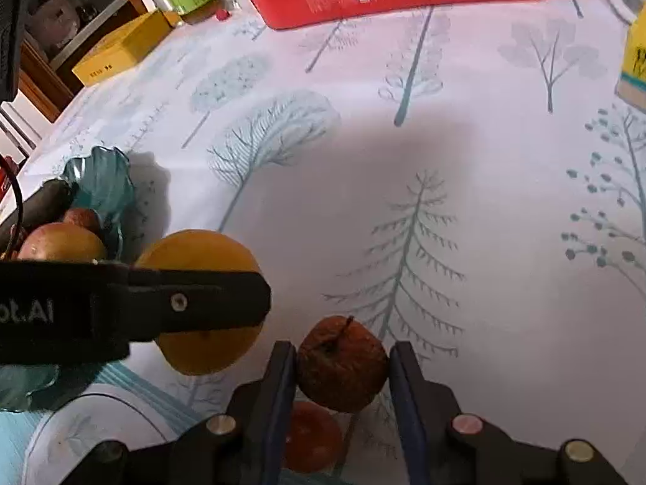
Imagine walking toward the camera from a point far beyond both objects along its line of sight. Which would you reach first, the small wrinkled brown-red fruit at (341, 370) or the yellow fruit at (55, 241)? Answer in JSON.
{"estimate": "the yellow fruit"}
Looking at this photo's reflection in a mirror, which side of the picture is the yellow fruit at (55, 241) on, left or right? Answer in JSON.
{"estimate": "right"}
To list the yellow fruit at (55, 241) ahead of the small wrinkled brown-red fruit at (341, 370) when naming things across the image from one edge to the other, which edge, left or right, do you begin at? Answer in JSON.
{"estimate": "left"}
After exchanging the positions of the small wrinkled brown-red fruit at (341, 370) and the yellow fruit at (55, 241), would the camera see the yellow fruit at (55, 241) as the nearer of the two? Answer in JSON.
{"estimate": "yes"}
